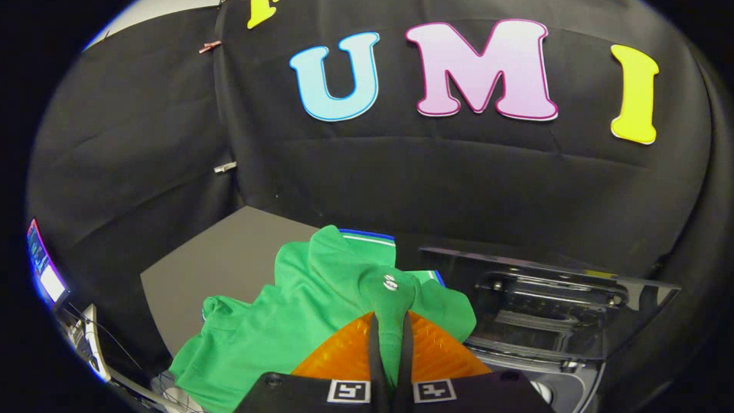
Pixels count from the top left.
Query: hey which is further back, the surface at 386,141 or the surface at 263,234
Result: The surface at 386,141.
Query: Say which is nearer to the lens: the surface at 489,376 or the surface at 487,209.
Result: The surface at 489,376.
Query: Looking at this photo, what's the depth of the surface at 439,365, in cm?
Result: 7.8 cm.
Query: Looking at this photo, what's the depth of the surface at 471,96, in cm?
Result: 54.6 cm.
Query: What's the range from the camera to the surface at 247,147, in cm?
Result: 114.2 cm.
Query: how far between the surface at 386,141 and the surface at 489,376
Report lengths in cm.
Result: 76.1 cm.
